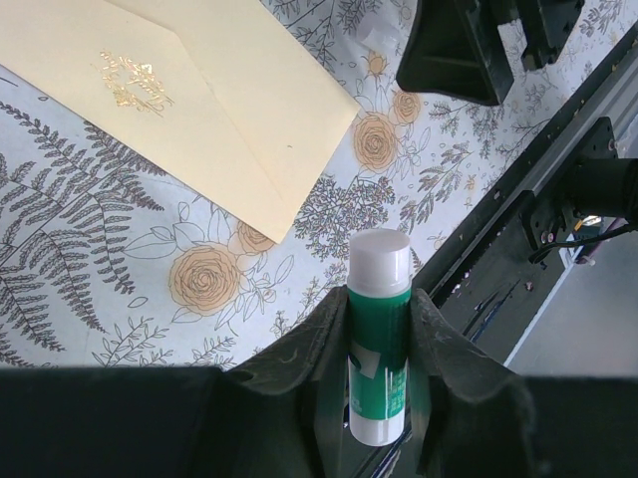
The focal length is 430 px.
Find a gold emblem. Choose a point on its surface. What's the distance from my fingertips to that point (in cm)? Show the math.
Where the fingertips would meet: pixel (377, 297), depth ≈ 14.9 cm
Gold emblem: pixel (131, 80), depth ≈ 20.5 cm
Ahead = object depth - fingertip depth = 20.5 - 14.9 = 5.6 cm
Right of the fingertips ≈ -12.0 cm
Down from the fingertips ≈ -9.8 cm
Distance = √(ahead² + right² + down²) = √(5.6² + (-12.0)² + (-9.8)²) = 16.5 cm
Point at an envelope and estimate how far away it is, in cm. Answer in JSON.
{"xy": [186, 74], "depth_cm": 22.1}
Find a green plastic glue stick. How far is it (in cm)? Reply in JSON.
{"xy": [380, 261], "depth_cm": 11.9}
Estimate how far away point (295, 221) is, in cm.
27.4
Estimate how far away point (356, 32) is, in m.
0.285
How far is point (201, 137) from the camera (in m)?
0.229
